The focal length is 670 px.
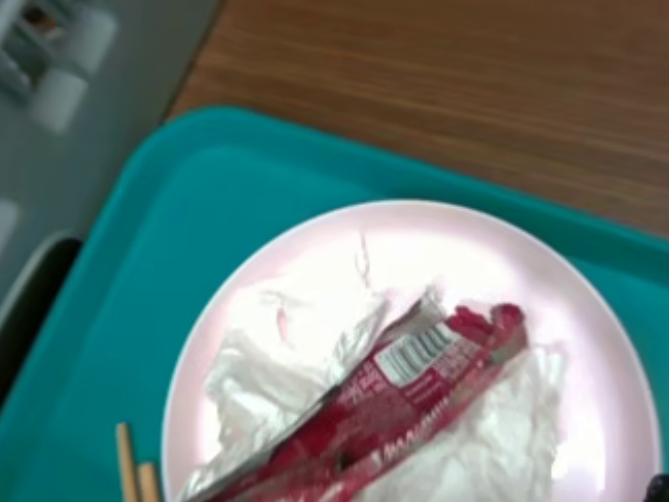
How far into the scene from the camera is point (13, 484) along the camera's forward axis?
306mm

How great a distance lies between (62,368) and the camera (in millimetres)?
315

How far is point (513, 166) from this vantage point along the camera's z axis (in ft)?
0.962

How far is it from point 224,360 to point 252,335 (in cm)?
1.6

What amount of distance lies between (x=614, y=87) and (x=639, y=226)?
6.3 cm

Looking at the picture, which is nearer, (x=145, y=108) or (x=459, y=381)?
(x=459, y=381)

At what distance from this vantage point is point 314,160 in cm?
30.7

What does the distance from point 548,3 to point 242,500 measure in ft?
0.829

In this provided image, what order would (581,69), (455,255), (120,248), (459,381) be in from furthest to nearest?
(120,248) → (581,69) → (455,255) → (459,381)

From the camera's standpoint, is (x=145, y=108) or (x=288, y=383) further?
(x=145, y=108)

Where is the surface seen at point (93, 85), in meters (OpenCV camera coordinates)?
(-0.108, -0.074, 0.298)

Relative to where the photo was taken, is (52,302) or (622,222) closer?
(622,222)

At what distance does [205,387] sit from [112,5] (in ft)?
0.564

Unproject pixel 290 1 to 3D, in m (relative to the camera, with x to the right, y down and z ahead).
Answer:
(-0.023, -0.130, 0.351)

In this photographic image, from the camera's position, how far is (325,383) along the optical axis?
279 millimetres

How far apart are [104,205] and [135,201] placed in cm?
1.5

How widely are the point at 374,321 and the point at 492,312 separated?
0.199 ft

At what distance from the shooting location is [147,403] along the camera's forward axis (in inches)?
11.88

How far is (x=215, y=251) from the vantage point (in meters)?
0.315

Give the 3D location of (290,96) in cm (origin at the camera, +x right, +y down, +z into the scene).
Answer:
(-2.2, -7.7, 33.3)

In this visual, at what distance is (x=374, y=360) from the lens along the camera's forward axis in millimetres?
246

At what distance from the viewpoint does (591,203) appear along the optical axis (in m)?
0.280

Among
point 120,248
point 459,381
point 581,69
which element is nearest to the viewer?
point 459,381
